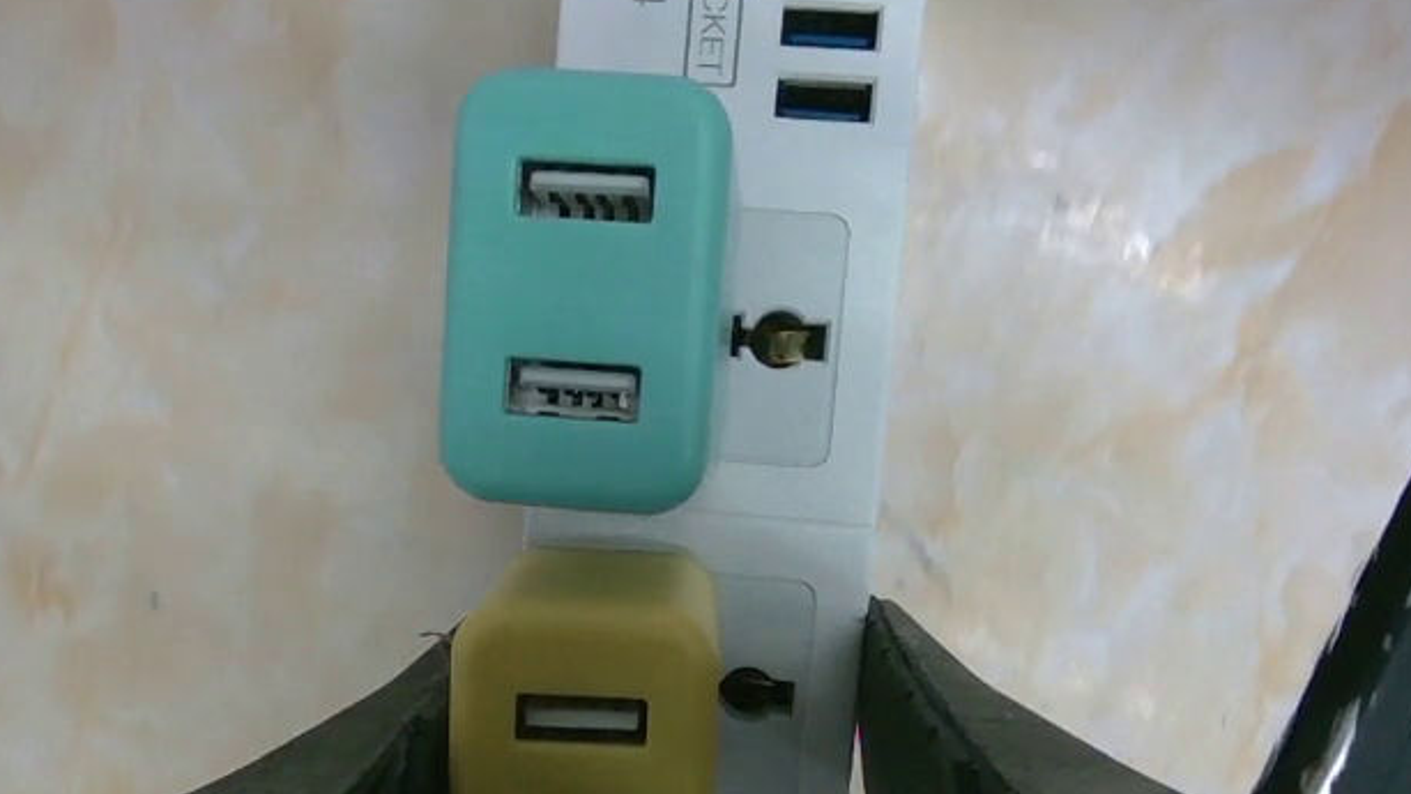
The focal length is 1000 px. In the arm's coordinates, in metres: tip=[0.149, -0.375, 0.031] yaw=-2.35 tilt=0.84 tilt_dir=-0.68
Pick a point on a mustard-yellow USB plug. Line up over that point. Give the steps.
Mustard-yellow USB plug: pixel (585, 647)
Spot straight below the gripper: (686, 628)
Error right in the picture ≈ -0.003 m
Error up in the picture ≈ 0.007 m
Picture right, in the arm's axes = (cos(yaw), sin(yaw)) = (cos(-2.35), sin(-2.35)) = (-0.703, -0.711)
Picture up, in the arm's axes = (-sin(yaw), cos(yaw)) = (0.711, -0.703)
Move = error right * picture right + error up * picture up = -0.003 * (-0.703, -0.711) + 0.007 * (0.711, -0.703) = (0.007, -0.003) m
Target = tip + move = (0.149, -0.375) + (0.007, -0.003) = (0.156, -0.378) m
Distance to move = sqrt(0.007^2 + (-0.003)^2) = 0.008 m
Lined up already (within 0.02 m)? 0.008 < 0.02, so yes
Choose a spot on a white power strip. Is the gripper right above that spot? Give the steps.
White power strip: pixel (673, 10)
Spot straight below the gripper: (686, 628)
Error right in the picture ≈ 0.001 m
Error up in the picture ≈ 0.081 m
Picture right, in the arm's axes = (cos(yaw), sin(yaw)) = (cos(-2.35), sin(-2.35)) = (-0.703, -0.711)
Picture up, in the arm's axes = (-sin(yaw), cos(yaw)) = (0.711, -0.703)
Move = error right * picture right + error up * picture up = 0.001 * (-0.703, -0.711) + 0.081 * (0.711, -0.703) = (0.057, -0.058) m
Target = tip + move = (0.149, -0.375) + (0.057, -0.058) = (0.206, -0.433) m
Distance to move = sqrt(0.057^2 + (-0.058)^2) = 0.081 m
Lined up (within 0.02 m)? 0.081 >= 0.02, so no
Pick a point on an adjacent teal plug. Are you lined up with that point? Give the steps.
Adjacent teal plug: pixel (592, 155)
Spot straight below the gripper: (686, 628)
Error right in the picture ≈ -0.001 m
Error up in the picture ≈ 0.051 m
Picture right, in the arm's axes = (cos(yaw), sin(yaw)) = (cos(-2.35), sin(-2.35)) = (-0.703, -0.711)
Picture up, in the arm's axes = (-sin(yaw), cos(yaw)) = (0.711, -0.703)
Move = error right * picture right + error up * picture up = -0.001 * (-0.703, -0.711) + 0.051 * (0.711, -0.703) = (0.037, -0.035) m
Target = tip + move = (0.149, -0.375) + (0.037, -0.035) = (0.186, -0.410) m
Distance to move = sqrt(0.037^2 + (-0.035)^2) = 0.051 m
Lined up (within 0.02 m)? 0.051 >= 0.02, so no
